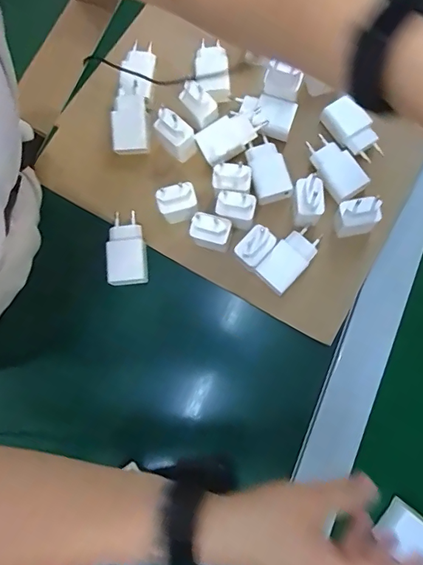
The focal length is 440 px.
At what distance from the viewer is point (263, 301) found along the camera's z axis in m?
0.48

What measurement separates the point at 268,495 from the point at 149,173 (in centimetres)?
35.4

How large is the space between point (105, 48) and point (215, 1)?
0.32 m

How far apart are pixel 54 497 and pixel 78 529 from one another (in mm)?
28

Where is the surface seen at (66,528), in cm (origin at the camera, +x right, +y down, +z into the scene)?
(-9.3, 15.7, 30.2)

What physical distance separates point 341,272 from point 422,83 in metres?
0.31

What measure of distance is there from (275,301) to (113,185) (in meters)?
0.23

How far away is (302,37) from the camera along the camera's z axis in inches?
9.03

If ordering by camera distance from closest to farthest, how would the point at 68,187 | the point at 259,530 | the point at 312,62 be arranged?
the point at 312,62 < the point at 259,530 < the point at 68,187

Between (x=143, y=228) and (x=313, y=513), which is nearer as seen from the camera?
(x=313, y=513)

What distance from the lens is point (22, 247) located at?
1.371 feet

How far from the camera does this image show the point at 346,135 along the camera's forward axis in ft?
1.54

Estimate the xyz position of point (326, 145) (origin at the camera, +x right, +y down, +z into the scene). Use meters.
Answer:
(0.129, -0.156, 0.475)

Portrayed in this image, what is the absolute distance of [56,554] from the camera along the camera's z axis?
0.29 meters

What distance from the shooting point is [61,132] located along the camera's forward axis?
0.52 meters

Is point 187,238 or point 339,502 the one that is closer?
point 339,502

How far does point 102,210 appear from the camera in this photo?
1.634 ft

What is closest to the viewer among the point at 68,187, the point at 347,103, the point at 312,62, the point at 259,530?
the point at 312,62

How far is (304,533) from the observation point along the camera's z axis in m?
0.28

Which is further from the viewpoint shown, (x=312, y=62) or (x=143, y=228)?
(x=143, y=228)

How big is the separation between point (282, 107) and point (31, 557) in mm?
449

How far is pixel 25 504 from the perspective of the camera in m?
0.31

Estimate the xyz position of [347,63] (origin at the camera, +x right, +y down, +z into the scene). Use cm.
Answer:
(7.3, -11.7, 22.2)
